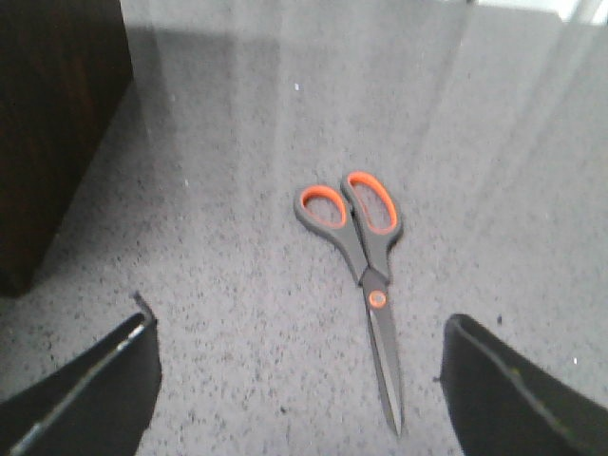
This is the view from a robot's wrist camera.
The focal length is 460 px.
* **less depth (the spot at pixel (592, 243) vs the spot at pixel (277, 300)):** spot at pixel (277, 300)
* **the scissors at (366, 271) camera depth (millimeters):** 314
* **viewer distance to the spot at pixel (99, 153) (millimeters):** 373
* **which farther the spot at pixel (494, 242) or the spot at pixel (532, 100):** spot at pixel (532, 100)
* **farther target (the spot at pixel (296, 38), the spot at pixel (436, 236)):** spot at pixel (296, 38)
